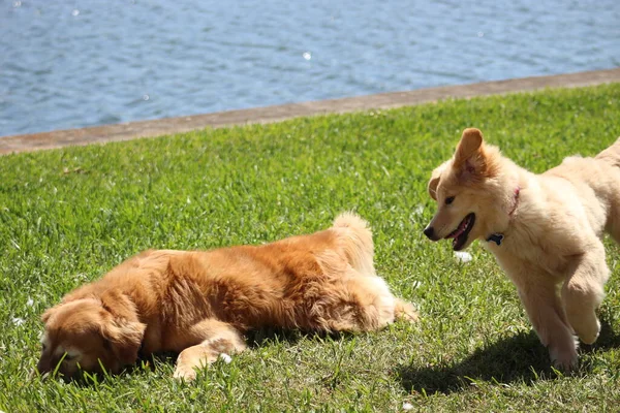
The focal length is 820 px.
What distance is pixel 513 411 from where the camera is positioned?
387cm

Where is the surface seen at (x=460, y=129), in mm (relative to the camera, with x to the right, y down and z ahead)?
(1718, -879, 9391)

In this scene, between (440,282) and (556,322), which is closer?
(556,322)

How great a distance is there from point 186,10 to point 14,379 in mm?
19175

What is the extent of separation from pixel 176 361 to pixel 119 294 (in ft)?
1.64

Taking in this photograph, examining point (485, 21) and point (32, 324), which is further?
point (485, 21)

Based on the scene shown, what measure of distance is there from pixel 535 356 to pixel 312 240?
1582mm

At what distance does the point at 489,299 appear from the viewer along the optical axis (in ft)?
17.4

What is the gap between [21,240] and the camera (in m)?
6.41

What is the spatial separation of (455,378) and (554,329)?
1.96ft

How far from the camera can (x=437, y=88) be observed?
12.3m

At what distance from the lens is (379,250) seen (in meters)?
6.13

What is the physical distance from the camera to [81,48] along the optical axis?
62.4 ft

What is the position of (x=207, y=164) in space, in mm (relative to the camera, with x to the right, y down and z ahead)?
(-1057, -430, 8453)

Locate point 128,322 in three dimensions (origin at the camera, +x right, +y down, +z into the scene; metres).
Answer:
(-0.99, 0.64, 4.49)

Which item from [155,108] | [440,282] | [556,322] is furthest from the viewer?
[155,108]

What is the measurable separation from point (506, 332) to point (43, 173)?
16.9ft

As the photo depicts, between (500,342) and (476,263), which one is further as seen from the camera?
(476,263)

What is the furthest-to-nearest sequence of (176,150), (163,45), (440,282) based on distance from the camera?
(163,45)
(176,150)
(440,282)

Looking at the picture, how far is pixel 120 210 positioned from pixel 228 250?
2195 millimetres

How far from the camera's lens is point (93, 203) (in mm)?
7188

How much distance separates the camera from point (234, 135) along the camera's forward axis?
948 cm

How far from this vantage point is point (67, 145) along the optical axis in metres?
9.63
